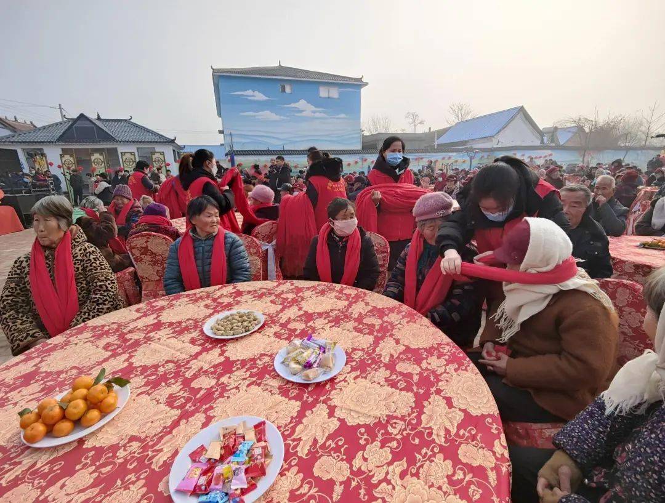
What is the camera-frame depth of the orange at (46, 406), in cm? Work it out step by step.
Edge pixels: (36, 410), (56, 399)
Physical size across the view ≈ 7.6 cm
Size in the image = √((56 − 36)² + (410 − 399)²) = 23 px
Focal length ≈ 300 px
Distance = focal length × physical size ÷ size in the image = 300 × 7.6 ÷ 23 = 99.1 cm
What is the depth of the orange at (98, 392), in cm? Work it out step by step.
Edge pixels: (105, 385), (88, 402)
Physical size across the view ≈ 8.4 cm
Size in the image = √((105 − 88)² + (402 − 385)²) = 24 px
Distance = focal length × physical size ÷ size in the image = 300 × 8.4 ÷ 24 = 105.0 cm
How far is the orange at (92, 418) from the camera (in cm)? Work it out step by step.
Edge pixels: (82, 426), (99, 410)
Physical size across the view ≈ 8.1 cm
Size in the image = √((99 − 82)² + (426 − 410)²) = 23 px
Distance = focal length × physical size ÷ size in the image = 300 × 8.1 ÷ 23 = 105.7 cm
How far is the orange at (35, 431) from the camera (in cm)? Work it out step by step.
Edge pixels: (24, 441), (45, 425)
Physical size across the view ≈ 8.6 cm
Size in the image = √((45 − 24)² + (441 − 425)²) = 26 px
Distance = focal length × physical size ÷ size in the image = 300 × 8.6 ÷ 26 = 99.2 cm
